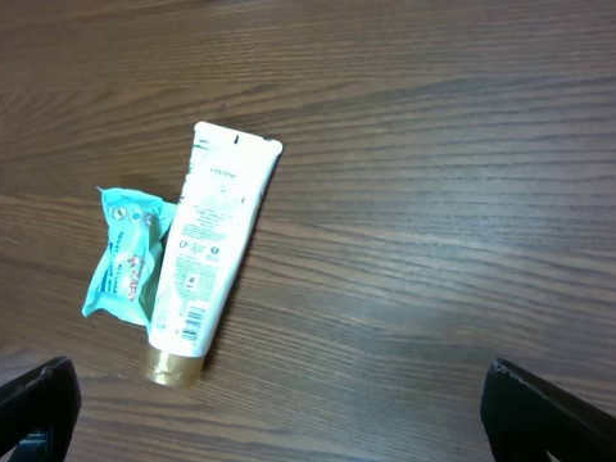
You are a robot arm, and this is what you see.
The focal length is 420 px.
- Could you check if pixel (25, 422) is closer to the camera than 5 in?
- Yes
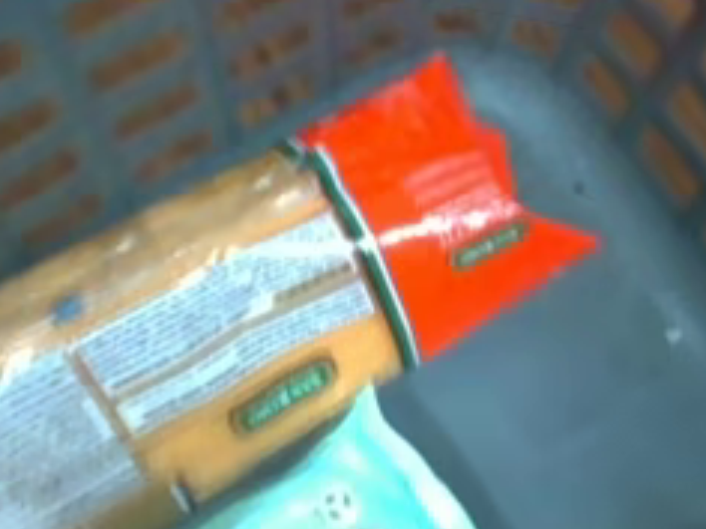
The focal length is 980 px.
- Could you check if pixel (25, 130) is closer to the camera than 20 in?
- Yes
